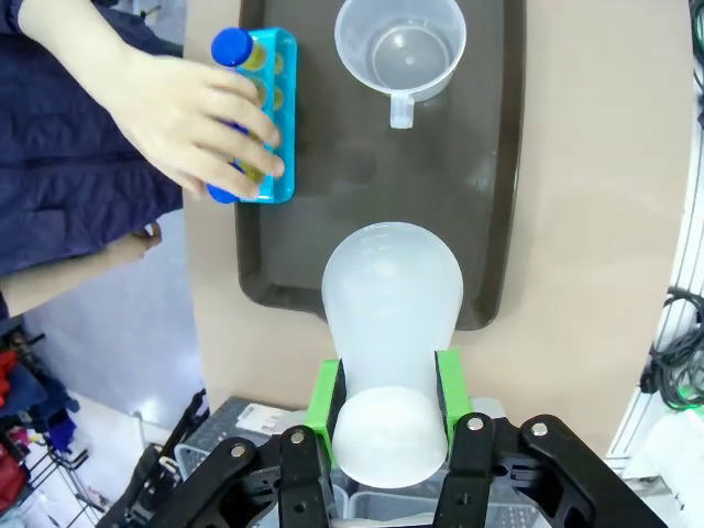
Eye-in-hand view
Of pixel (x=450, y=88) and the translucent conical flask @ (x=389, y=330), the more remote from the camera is pixel (x=450, y=88).
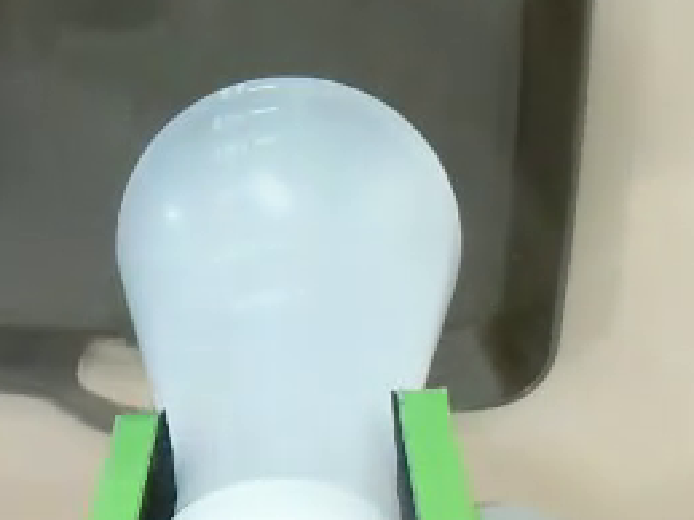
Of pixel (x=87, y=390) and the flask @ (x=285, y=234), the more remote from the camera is pixel (x=87, y=390).
